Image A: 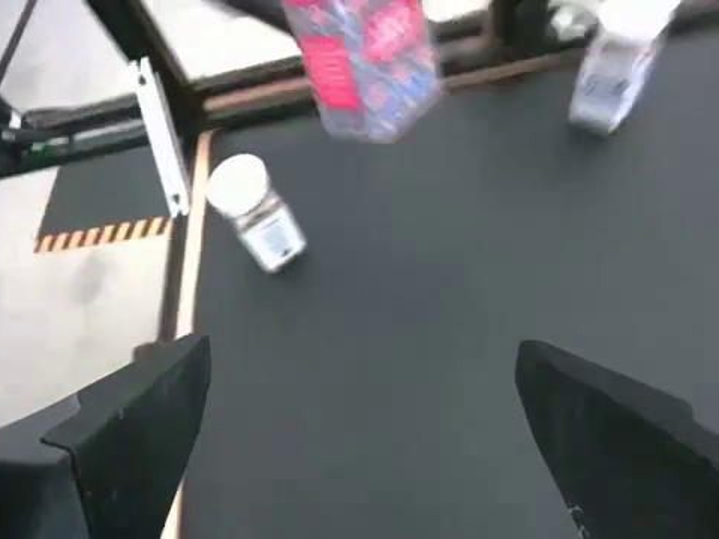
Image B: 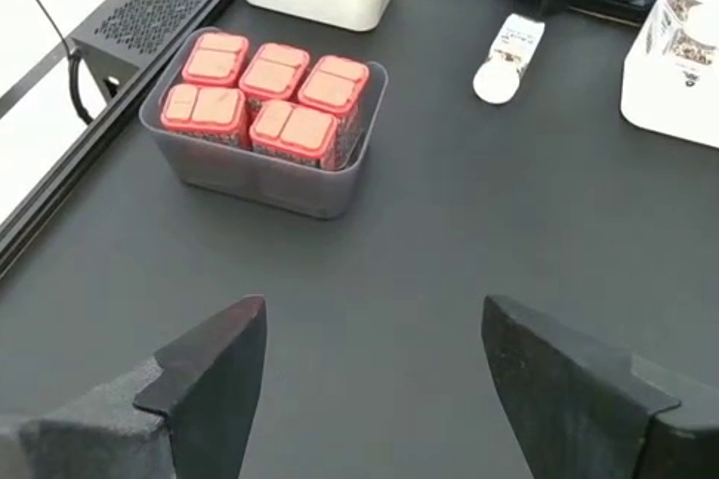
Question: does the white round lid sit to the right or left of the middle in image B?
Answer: right

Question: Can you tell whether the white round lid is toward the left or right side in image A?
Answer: left

